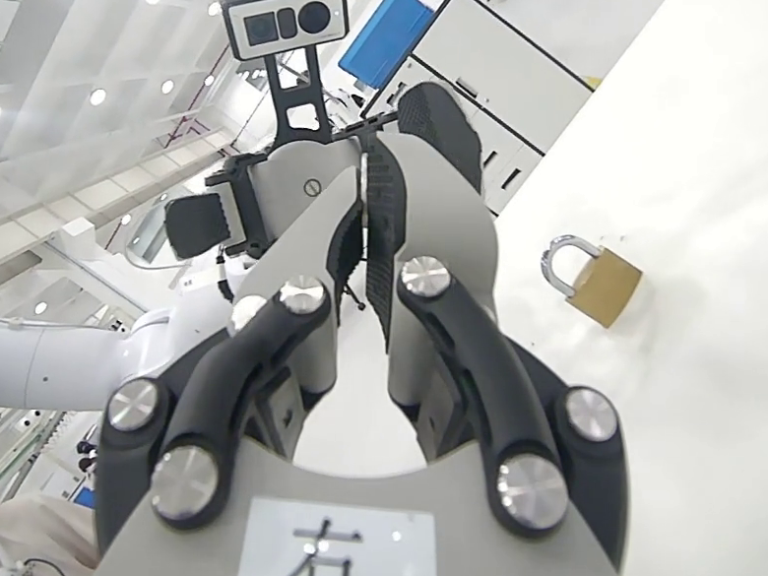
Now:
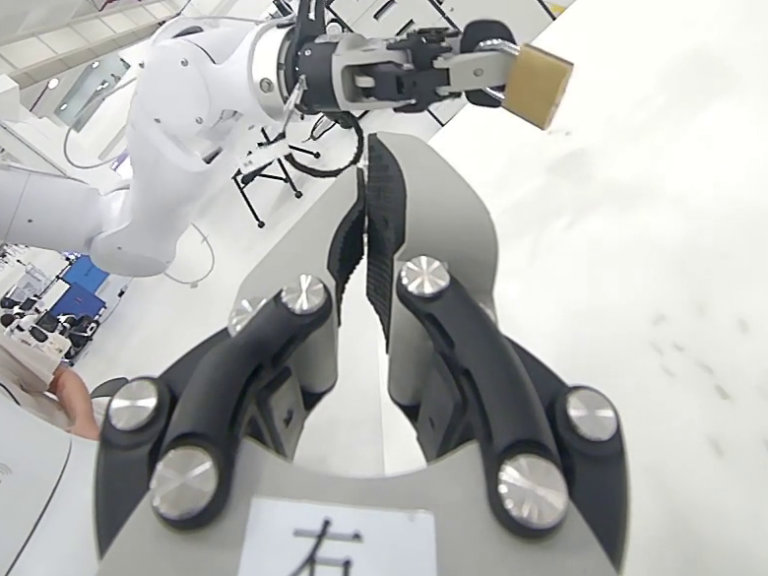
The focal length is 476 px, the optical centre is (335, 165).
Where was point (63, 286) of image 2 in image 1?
hidden
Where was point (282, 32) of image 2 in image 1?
moved
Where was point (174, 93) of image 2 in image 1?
moved
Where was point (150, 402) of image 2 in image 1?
on the gripper
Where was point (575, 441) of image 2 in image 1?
on the gripper
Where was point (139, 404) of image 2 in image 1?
on the gripper
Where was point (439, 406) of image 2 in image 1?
on the gripper
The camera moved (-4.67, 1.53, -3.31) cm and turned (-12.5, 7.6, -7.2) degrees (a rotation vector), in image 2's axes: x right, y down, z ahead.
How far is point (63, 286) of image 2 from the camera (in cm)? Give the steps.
Match in image 1: hidden, so can't triangulate
Depth by eye ≈ 440.5 cm
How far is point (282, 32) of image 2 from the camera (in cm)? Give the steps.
Match in image 1: it moved, so can't triangulate
Depth by eye ≈ 35.1 cm
